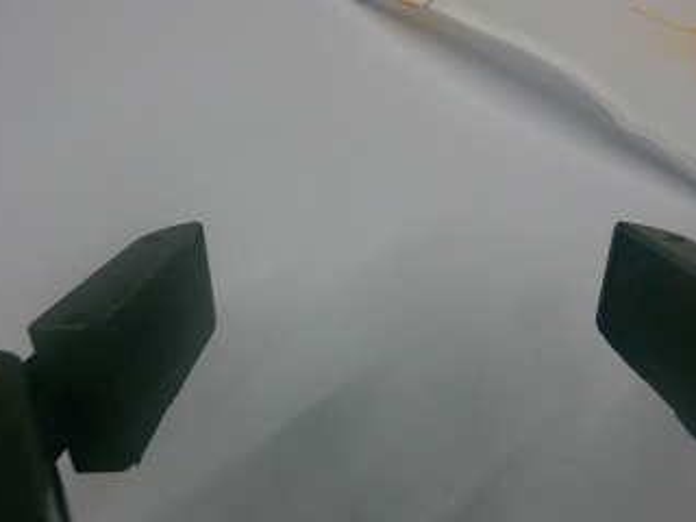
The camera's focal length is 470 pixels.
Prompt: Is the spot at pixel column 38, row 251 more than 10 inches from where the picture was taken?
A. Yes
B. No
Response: B

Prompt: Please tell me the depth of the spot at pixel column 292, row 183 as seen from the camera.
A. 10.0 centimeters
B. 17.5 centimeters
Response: B

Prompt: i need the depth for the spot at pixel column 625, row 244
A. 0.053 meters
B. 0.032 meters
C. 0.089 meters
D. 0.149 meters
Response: C

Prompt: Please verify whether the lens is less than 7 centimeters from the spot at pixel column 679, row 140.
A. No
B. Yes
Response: A

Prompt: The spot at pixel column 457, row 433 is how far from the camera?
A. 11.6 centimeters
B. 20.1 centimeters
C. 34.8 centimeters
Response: A

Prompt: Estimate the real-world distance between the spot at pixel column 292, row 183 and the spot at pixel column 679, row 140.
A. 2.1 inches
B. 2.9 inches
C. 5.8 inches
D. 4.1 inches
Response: C

